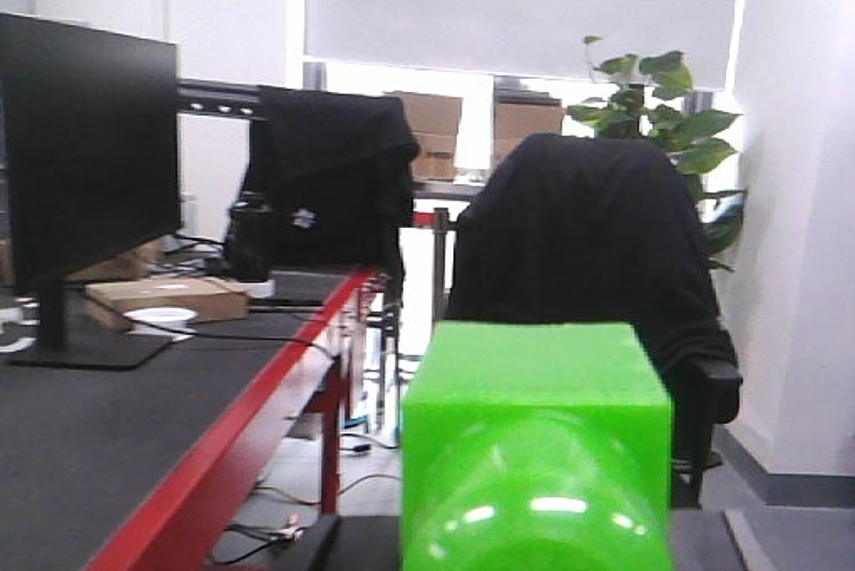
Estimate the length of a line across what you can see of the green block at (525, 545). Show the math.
Physical span ≈ 2.8 cm
Endpoints: (400, 545), (668, 545)
Span in the image = 668 − 400 = 268 px
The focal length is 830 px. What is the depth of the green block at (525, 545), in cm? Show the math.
Depth = focal length × physical span ÷ span in the image = 830 × 2.8 ÷ 268 = 8.7 cm
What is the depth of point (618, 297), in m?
1.846
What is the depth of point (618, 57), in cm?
309.2
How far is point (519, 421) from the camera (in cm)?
9.3
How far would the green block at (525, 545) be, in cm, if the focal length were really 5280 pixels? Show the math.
Depth = focal length × physical span ÷ span in the image = 5280 × 2.8 ÷ 268 = 55.2 cm
